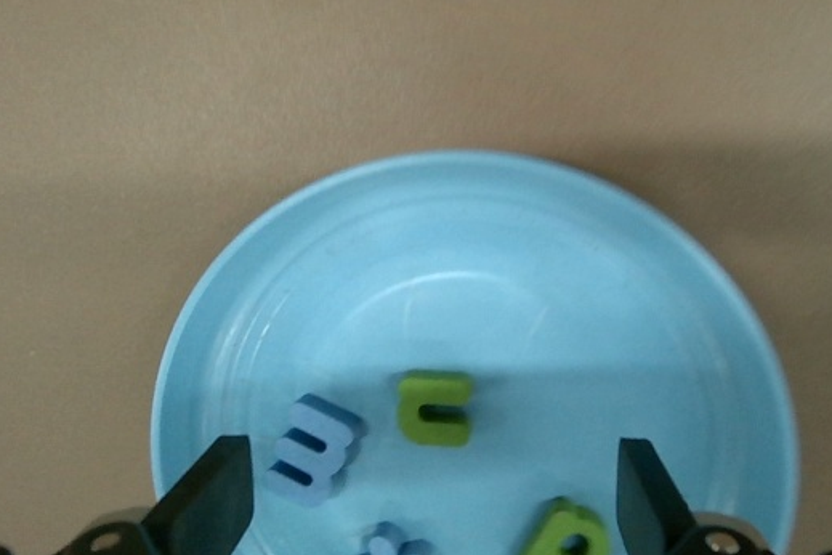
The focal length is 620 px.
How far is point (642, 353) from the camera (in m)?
0.202
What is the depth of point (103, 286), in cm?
22.1
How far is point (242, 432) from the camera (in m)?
0.216
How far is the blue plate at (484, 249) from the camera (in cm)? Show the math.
Real size ≈ 18.9 cm
Edges: (156, 384), (784, 384)
Size in pixels = 784 − 156 = 628 px
Depth = focal length × real size ÷ size in pixels = 620 × 18.9 ÷ 628 = 18.7 cm
